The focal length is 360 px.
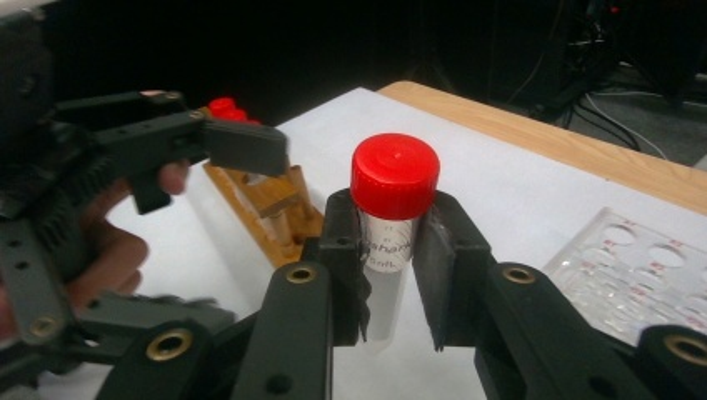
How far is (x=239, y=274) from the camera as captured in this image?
1.105 feet

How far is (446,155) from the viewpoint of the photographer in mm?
431

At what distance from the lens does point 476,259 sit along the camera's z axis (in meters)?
0.07

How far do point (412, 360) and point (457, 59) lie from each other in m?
1.48

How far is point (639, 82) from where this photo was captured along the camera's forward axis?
1684 millimetres

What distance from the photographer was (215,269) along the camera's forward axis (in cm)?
34.7

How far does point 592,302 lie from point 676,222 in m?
0.19

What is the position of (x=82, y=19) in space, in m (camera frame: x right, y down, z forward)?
(-0.574, -0.383, 0.763)

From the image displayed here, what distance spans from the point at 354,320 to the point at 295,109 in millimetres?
1277

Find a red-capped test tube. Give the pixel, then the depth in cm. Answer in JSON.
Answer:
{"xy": [392, 225], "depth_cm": 7.7}

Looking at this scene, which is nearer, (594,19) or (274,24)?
(274,24)

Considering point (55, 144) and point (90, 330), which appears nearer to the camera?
point (90, 330)

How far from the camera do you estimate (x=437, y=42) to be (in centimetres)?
150.3

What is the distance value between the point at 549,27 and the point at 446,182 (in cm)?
122.3

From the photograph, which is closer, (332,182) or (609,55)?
(332,182)

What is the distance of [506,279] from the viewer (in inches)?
2.62

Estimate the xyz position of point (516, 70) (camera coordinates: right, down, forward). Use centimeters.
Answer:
(64.0, -50.4, 141.3)

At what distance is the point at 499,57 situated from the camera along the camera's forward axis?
4.618 feet
